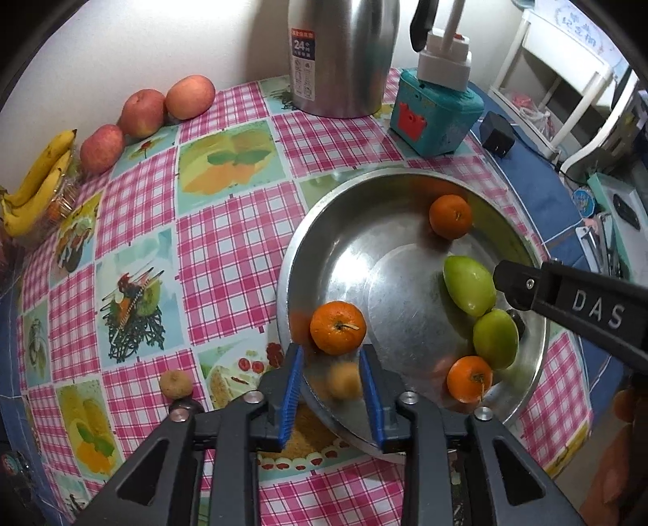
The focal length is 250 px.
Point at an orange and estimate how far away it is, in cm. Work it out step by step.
Position in the image: (337, 328)
Edge pixels: (311, 336), (364, 319)
Span in the image = √((364 - 311)² + (336 - 319)²) = 56 px
Real span ≈ 3.6 cm
Depth = focal length × real span / span in the image = 250 × 3.6 / 56 = 16.1 cm
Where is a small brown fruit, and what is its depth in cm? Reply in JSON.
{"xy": [344, 380], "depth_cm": 16.3}
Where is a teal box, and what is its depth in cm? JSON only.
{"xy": [435, 113], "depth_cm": 18.1}
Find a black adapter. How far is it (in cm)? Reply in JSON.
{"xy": [497, 136], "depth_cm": 23.1}
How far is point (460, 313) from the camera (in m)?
0.191
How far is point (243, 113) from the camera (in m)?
0.256
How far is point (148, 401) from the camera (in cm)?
15.6
